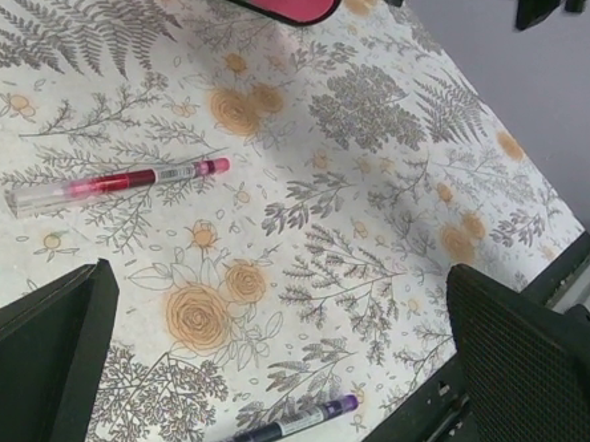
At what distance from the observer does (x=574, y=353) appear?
0.086m

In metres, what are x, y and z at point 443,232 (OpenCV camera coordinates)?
(0.126, 0.010, 0.491)

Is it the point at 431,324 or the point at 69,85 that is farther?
the point at 431,324

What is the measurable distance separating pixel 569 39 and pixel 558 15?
0.101ft

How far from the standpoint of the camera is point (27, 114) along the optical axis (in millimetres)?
327

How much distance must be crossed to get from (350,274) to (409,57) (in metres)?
0.329

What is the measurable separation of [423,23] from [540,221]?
0.287m

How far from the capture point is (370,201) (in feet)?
1.508

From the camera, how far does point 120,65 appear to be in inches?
15.26

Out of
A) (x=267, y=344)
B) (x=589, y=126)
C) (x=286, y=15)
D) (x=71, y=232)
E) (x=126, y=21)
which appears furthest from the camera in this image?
(x=589, y=126)

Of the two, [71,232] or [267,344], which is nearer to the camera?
[71,232]

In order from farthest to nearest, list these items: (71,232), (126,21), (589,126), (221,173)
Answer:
(589,126) → (126,21) → (221,173) → (71,232)

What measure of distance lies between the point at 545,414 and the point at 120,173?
29.4 centimetres

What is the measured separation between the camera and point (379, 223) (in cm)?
45.0

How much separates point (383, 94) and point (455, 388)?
0.286 metres

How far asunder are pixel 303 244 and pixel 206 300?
0.297 ft

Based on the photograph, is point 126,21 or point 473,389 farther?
point 126,21

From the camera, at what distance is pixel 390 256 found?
0.437m

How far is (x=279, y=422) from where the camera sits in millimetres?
306

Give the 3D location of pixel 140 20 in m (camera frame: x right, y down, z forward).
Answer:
(-0.117, -0.152, 0.423)

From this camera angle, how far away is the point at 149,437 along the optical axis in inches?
10.76

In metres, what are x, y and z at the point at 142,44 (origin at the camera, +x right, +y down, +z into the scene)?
(-0.111, -0.129, 0.410)

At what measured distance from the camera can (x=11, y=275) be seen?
0.276 metres
